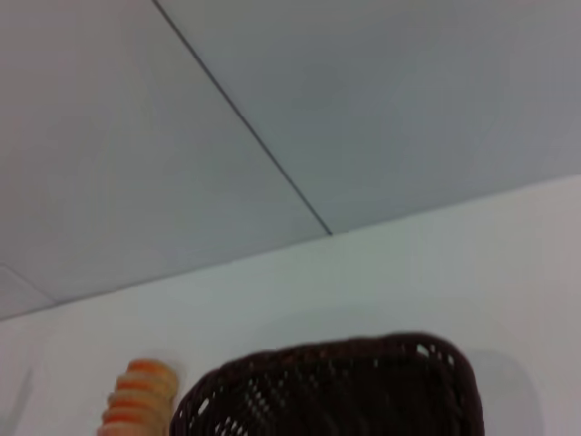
What distance separates the bread @ column 134, row 395 from the camera? In m, please.
Answer: 0.473
What's farther from the viewpoint: the point at column 517, row 296 or the point at column 198, row 166?
Answer: point at column 198, row 166
Along the viewing direction, how far away is the point at column 370, row 272? In m, please.
Answer: 0.475
For my depth test, please say which of the point at column 486, row 42 and the point at column 4, row 231 is the farther object.
Answer: point at column 4, row 231
